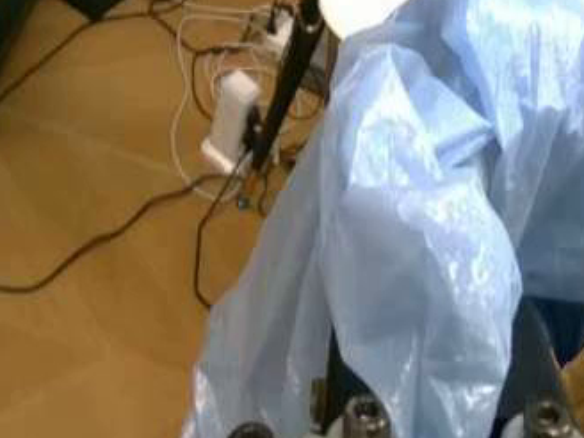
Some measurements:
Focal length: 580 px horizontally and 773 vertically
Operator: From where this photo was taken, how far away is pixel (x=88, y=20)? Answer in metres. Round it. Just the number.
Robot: 1.54
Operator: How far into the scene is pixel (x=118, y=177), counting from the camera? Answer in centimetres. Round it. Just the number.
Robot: 128
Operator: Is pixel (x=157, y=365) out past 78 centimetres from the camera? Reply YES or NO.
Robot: YES
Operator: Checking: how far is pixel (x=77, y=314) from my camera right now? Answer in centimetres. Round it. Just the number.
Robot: 107
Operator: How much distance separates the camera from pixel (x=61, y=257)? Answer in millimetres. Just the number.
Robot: 1128
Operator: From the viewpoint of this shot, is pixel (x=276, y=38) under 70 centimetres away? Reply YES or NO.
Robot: NO
